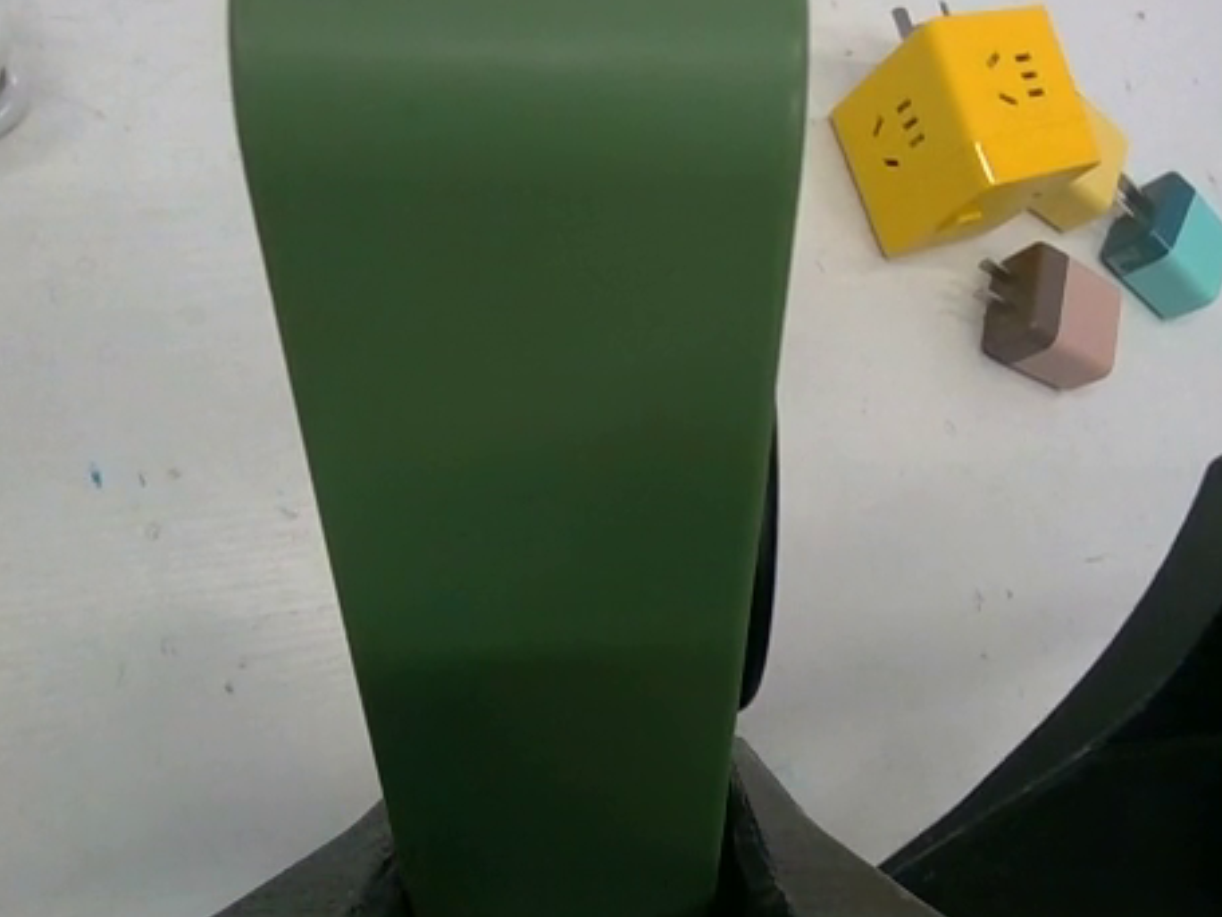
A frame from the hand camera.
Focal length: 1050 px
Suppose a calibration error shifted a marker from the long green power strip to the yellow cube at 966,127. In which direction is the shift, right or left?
right
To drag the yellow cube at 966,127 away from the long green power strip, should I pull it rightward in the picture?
yes
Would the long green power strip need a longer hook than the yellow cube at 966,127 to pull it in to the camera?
no
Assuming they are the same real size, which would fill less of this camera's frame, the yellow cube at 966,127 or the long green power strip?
the yellow cube
